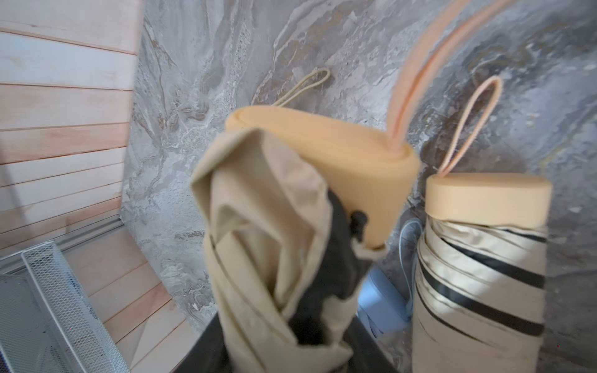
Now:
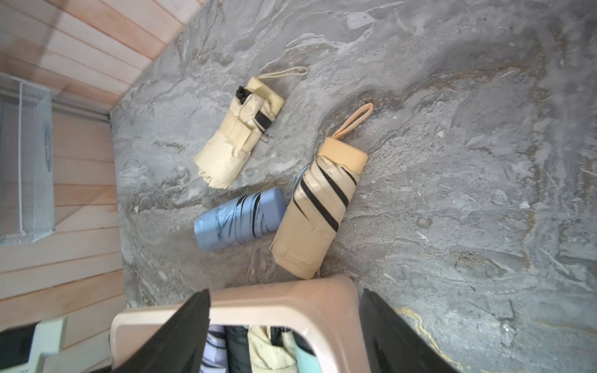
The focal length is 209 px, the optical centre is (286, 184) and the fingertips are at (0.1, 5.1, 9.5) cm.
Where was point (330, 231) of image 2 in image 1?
[533, 342]
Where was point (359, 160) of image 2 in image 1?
[542, 204]
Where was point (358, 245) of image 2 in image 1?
[576, 323]
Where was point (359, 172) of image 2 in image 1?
[548, 222]
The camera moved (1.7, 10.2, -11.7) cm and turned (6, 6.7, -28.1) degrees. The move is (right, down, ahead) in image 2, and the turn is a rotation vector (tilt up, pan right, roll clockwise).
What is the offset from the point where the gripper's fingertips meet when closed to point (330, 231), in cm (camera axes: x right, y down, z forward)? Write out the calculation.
Match in image 1: (533, 342)
Lens distortion: small
Without the rotation = (533, 342) rotated by (-6, -6.7, 28.1) degrees = (401, 457)
Shift in y = 457 - 231 = 226 px
Pixels from centre = 457 - 184 = 273 px
Depth = (focal length * move down - pixels from centre * move ahead) / shift = (209 * 10.2 - 273 * (-11.7)) / 226 = (2131.8 - (-3194.1)) / 226 = 5325.9 / 226 = 23.6 cm
Right of the camera ~ 5.0 cm
Down from the camera ~ 4.9 cm
From the fingertips = (right, down, depth) - fingertips = (5.0, 4.9, 23.6) - (0.1, 5.1, 9.5) = (4.9, -0.2, 14.1) cm
Would closing now pinch that exact spot? no
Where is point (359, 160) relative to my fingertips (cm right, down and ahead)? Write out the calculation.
Match in image 1: (542, 204)
Lens distortion: small
Without the rotation = (542, 204) rotated by (-6, -6.7, 28.1) degrees = (458, 327)
Shift in y = 327 - 160 = 167 px
Pixels from centre = 327 - 184 = 143 px
Depth = (focal length * move down - pixels from centre * move ahead) / shift = (209 * 10.2 - 143 * (-11.7)) / 167 = (2131.8 - (-1673.1)) / 167 = 3804.9 / 167 = 22.8 cm
Right of the camera ~ 8.0 cm
Down from the camera ~ -2.4 cm
From the fingertips = (right, down, depth) - fingertips = (8.0, -2.4, 22.8) - (0.1, 5.1, 9.5) = (7.9, -7.5, 13.3) cm
Would closing now pinch that exact spot? no
